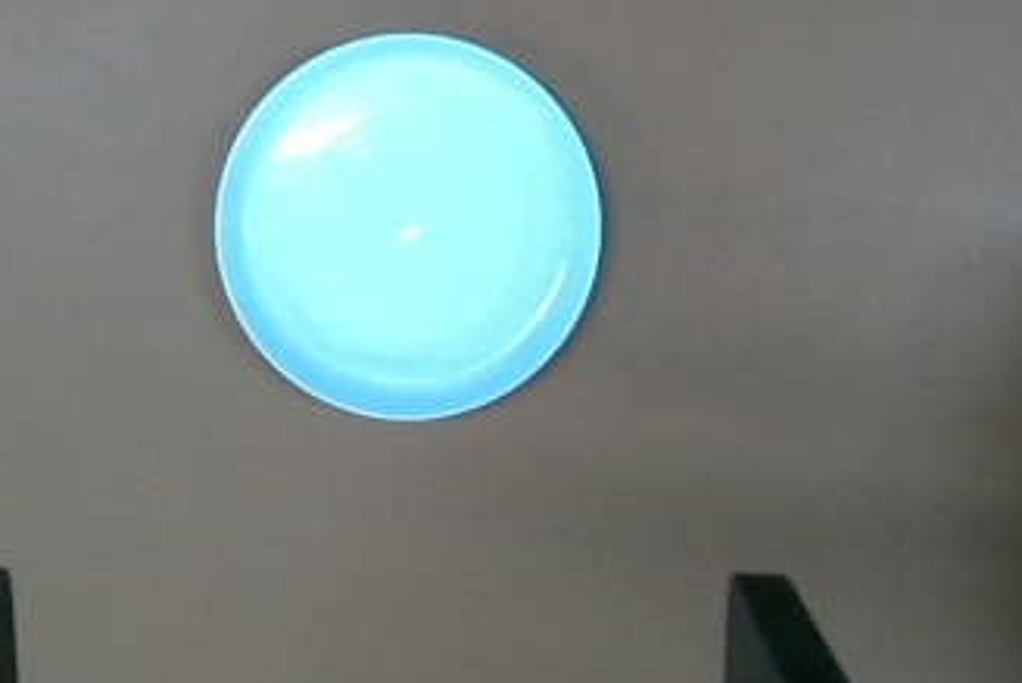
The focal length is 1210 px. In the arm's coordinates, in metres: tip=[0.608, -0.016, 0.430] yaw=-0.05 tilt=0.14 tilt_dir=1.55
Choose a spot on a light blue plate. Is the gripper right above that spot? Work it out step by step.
Light blue plate: at (406, 222)
Where the gripper would land: (433, 358)
Error right in the picture ~ -0.012 m
Error up in the picture ~ 0.066 m
Picture right, in the arm's axes = (cos(yaw), sin(yaw)) = (cos(-0.05), sin(-0.05)) = (0.999, -0.050)
Picture up, in the arm's axes = (-sin(yaw), cos(yaw)) = (0.050, 0.999)
Move = error right * picture right + error up * picture up = -0.012 * (0.999, -0.050) + 0.066 * (0.050, 0.999) = (-0.009, 0.067) m
Target = tip + move = (0.608, -0.016) + (-0.009, 0.067) = (0.599, 0.051) m
Length of the move = sqrt((-0.009)**2 + 0.067**2) = 0.068 m
Lined up (within 0.02 m)? 0.068 >= 0.02, so no
